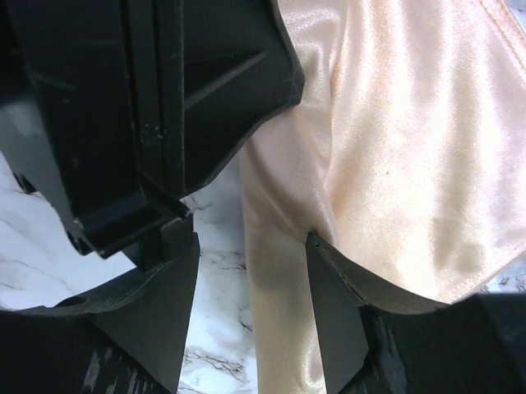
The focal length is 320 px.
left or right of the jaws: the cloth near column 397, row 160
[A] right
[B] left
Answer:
A
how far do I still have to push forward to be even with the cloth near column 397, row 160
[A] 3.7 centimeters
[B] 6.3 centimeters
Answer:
A
